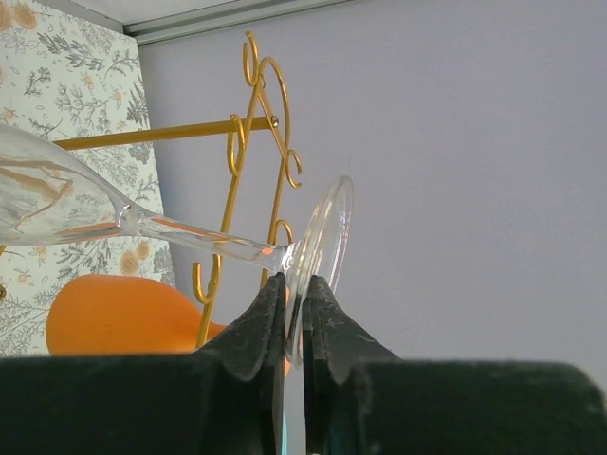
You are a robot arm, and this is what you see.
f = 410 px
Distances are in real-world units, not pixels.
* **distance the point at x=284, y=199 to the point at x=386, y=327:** 279 mm
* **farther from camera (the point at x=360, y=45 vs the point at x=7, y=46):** The point at x=360, y=45
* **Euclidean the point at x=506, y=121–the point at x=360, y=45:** 242 mm
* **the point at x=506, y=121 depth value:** 584 mm
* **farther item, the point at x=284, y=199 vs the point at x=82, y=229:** The point at x=284, y=199
